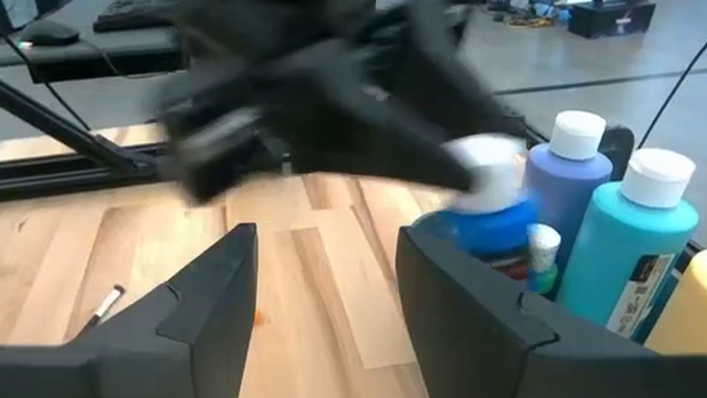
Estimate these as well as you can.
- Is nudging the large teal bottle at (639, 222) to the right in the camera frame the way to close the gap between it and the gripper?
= no
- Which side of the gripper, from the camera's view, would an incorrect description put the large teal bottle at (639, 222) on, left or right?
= left
